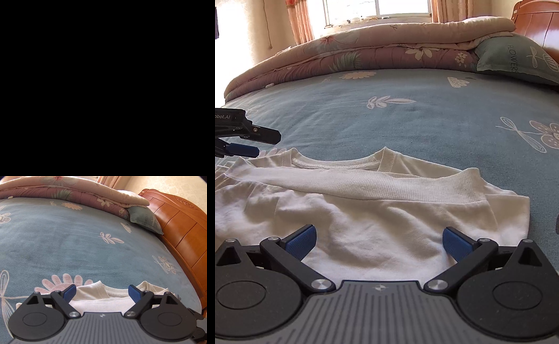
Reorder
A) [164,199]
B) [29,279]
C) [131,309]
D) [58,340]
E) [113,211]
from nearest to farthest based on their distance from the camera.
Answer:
[58,340]
[131,309]
[29,279]
[113,211]
[164,199]

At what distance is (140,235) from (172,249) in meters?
0.418

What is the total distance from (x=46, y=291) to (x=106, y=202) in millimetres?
803

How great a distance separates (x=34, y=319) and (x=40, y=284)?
0.449ft

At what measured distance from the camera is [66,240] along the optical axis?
28.0cm

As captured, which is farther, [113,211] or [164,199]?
[164,199]

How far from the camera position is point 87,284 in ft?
0.681

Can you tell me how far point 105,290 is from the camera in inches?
7.84

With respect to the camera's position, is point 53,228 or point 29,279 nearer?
point 29,279

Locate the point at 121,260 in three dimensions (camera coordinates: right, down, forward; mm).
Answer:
(65, -11, 326)

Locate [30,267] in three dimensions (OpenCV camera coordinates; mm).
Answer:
(-158, 9, 166)

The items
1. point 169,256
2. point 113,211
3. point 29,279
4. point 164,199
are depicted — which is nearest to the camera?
point 29,279

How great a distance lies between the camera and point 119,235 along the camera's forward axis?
464 mm

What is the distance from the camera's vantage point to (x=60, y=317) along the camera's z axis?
51 mm

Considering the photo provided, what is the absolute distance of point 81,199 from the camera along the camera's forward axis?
619 mm

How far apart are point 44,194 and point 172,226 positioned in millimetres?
1214

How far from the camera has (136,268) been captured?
32.6cm

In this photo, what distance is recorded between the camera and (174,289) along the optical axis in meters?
0.345

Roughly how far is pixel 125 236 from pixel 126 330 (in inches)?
19.50

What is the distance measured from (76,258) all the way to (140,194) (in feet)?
5.642

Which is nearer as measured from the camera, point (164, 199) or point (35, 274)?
point (35, 274)

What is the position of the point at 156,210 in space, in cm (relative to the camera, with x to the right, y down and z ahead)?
(68.9, -67.3, 94.6)

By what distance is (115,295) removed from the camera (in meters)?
0.210
